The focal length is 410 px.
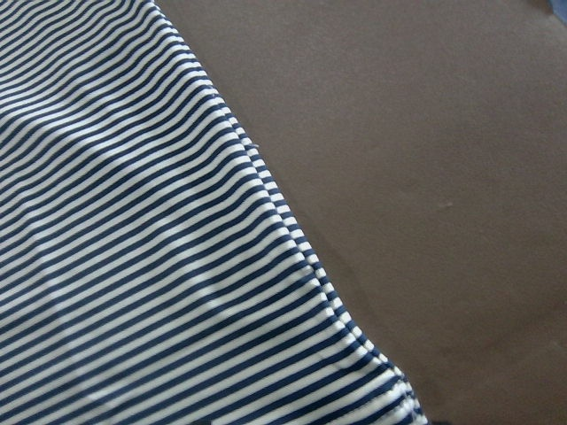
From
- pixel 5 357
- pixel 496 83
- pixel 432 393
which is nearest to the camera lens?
pixel 432 393

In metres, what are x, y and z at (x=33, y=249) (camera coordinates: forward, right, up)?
(0.203, -0.125, -0.019)

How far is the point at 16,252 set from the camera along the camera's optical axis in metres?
0.206

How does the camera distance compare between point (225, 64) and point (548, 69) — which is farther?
point (225, 64)

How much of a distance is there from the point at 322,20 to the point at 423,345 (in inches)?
6.02

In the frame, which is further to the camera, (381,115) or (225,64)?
(225,64)

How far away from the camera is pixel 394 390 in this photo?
15.1cm

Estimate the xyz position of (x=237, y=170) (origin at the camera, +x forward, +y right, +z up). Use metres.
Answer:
(0.185, -0.021, 0.018)

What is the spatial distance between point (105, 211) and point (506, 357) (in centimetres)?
18.3

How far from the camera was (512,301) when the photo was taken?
15.2cm

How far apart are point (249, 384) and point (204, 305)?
38 mm

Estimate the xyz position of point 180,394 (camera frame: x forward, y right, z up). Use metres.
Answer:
(0.168, -0.043, -0.075)

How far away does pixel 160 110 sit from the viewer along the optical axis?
0.206 meters

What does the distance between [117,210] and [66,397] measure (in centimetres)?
8.6

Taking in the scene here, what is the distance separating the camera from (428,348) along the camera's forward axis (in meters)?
0.154

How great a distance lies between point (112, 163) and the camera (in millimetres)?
204

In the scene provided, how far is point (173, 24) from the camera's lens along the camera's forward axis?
0.218 m

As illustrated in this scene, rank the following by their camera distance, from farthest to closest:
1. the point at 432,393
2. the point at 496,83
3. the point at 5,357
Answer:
the point at 5,357 > the point at 496,83 > the point at 432,393

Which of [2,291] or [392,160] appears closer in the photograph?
[392,160]

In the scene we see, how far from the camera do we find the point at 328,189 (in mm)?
177

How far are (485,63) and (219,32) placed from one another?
0.417ft

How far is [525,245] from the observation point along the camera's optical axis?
0.508 ft

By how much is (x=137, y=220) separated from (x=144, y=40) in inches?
3.83
